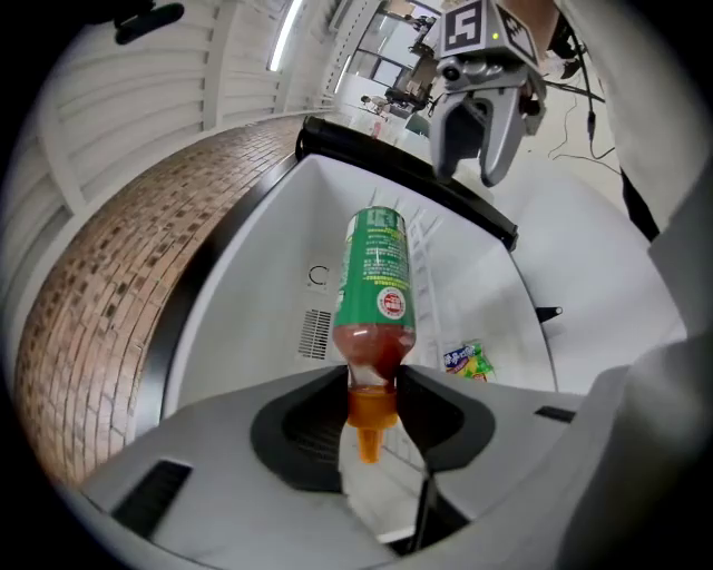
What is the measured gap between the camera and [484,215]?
0.280 m

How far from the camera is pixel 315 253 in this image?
0.361 metres

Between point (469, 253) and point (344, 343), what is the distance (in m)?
0.360

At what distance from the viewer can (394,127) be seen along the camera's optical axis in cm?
110.3

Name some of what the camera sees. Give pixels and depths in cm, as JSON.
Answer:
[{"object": "small green-and-yellow packet", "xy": [468, 360], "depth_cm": 28.1}]

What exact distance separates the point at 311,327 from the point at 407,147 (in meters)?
1.547

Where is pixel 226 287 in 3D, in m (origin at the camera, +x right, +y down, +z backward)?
(-0.097, 0.006, -0.094)

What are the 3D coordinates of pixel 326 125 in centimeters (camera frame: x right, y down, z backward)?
(-6.1, -22.1, -18.8)

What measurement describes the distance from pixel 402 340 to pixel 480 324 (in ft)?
1.050

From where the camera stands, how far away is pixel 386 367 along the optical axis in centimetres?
10.1

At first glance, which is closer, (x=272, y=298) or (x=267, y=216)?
(x=267, y=216)

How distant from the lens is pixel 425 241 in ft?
1.071

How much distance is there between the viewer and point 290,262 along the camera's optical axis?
239 mm

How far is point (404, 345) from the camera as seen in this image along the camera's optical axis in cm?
10.4

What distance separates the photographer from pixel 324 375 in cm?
8.6

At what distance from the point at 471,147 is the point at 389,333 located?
22.2 centimetres

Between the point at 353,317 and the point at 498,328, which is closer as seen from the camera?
the point at 353,317

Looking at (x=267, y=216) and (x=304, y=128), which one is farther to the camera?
(x=304, y=128)
